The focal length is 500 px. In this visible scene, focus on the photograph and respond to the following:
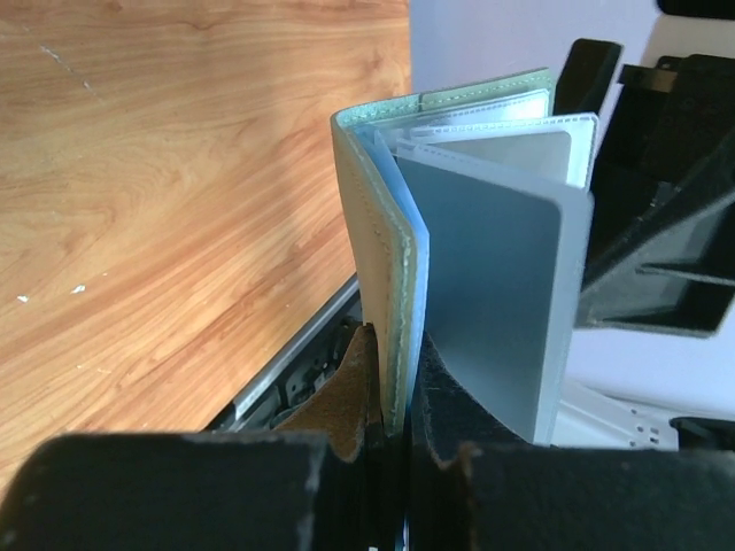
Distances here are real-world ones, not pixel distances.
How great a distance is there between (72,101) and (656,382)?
0.79m

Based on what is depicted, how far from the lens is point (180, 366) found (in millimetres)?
329

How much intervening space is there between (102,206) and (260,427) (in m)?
0.23

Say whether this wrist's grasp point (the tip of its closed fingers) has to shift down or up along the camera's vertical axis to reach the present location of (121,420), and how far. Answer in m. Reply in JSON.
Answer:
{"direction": "down", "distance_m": 0.064}

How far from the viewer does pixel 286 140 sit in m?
0.40

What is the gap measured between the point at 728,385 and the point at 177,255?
758 millimetres

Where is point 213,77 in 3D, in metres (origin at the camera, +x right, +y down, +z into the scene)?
(-0.096, -0.124, 0.318)

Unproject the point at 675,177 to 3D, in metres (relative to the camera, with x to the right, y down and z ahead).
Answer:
(0.129, -0.041, 0.199)

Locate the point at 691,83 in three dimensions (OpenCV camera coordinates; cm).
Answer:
(13.3, -7.9, 19.3)

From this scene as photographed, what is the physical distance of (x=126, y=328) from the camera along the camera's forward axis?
0.29 metres

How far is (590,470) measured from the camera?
0.03m

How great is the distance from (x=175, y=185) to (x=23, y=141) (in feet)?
0.28

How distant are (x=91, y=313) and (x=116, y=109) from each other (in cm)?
10.6

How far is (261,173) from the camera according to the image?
1.232 ft

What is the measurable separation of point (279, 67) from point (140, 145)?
0.467ft

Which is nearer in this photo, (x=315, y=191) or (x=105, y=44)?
(x=105, y=44)

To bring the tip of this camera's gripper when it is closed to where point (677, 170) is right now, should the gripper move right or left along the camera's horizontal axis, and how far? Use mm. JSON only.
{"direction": "right", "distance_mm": 121}

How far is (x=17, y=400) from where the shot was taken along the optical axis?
237 millimetres

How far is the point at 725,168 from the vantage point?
16.3cm

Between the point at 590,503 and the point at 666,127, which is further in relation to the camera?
the point at 666,127

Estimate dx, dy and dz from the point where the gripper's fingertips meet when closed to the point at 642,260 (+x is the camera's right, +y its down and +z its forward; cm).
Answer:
(8.6, -2.4, 1.6)

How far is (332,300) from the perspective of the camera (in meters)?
0.51

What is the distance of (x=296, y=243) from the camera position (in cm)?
43.3

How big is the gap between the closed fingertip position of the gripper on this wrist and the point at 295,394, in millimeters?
320

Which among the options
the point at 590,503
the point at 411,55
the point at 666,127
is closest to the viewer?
the point at 590,503

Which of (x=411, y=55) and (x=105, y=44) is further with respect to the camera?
(x=411, y=55)

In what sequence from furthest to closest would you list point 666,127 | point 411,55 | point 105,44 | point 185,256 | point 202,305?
point 411,55, point 202,305, point 185,256, point 105,44, point 666,127
